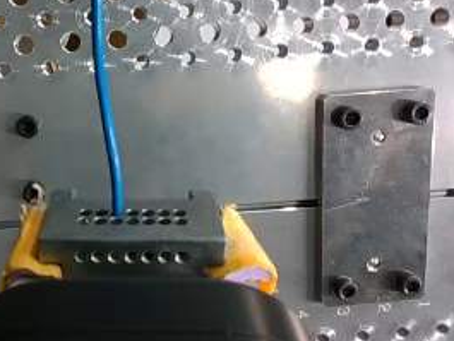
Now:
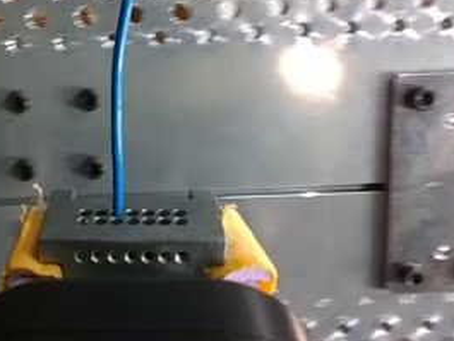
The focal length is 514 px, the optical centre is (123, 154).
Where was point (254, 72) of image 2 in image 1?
[190, 96]
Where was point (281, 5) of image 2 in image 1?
[213, 32]
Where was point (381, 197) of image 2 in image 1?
[314, 213]
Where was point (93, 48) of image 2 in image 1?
[32, 76]
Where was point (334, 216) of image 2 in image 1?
[272, 232]
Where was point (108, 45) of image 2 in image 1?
[45, 73]
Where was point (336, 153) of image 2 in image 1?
[271, 171]
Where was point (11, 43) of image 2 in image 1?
out of view
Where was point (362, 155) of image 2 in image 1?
[295, 172]
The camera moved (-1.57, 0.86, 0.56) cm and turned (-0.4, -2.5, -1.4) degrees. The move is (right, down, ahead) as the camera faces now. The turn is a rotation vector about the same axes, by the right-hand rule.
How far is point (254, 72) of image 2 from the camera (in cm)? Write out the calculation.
In image 1: (190, 96)
Lens distortion: small
With the camera's turn undone = (190, 96) rotated by (0.4, 2.5, 1.4) degrees = (214, 94)
Shift in x = 214 - 254 = -40 px
Pixels from centre = 214 - 123 = 91 px
Depth = (focal length * move right - pixels from centre * move ahead) / shift = (514 * (-1.57) - 91 * 0.56) / (-40) = (-806.98 - 50.96) / (-40) = -857.94 / (-40) = 21.4 cm
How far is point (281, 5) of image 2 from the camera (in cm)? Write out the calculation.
In image 1: (213, 32)
Lens distortion: small
With the camera's turn undone = (213, 32) rotated by (0.4, 2.5, 1.4) degrees = (240, 30)
Shift in x = 240 - 281 = -41 px
Pixels from centre = 240 - 123 = 117 px
Depth = (focal length * move right - pixels from centre * move ahead) / shift = (514 * (-1.57) - 117 * 0.56) / (-41) = (-806.98 - 65.52) / (-41) = -872.5 / (-41) = 21.3 cm
